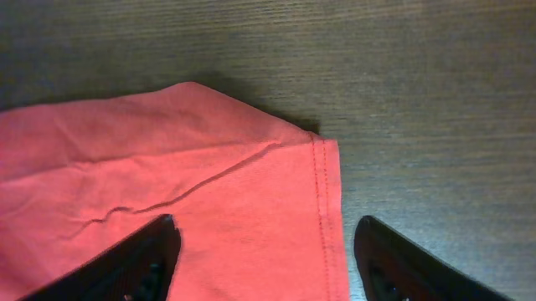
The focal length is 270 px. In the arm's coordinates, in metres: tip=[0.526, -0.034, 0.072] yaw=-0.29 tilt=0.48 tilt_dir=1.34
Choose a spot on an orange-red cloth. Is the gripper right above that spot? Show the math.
Orange-red cloth: at (115, 161)
Spot straight below the gripper: (269, 211)
Offset right in the image ≈ -0.099 m
Offset up in the image ≈ 0.030 m
Image right, in the arm's axes = (cos(yaw), sin(yaw)) = (cos(-0.29), sin(-0.29)) = (0.958, -0.286)
Image up, in the arm's axes = (-sin(yaw), cos(yaw)) = (0.286, 0.958)
Move = offset right · image right + offset up · image up = -0.099 · (0.958, -0.286) + 0.030 · (0.286, 0.958) = (-0.086, 0.057) m
Goal = tip + move = (0.526, -0.034) + (-0.086, 0.057) = (0.440, 0.023) m
Length of the move = √((-0.086)² + 0.057²) = 0.103 m
Lined up (within 0.02 m)? 0.103 ≥ 0.02, so no
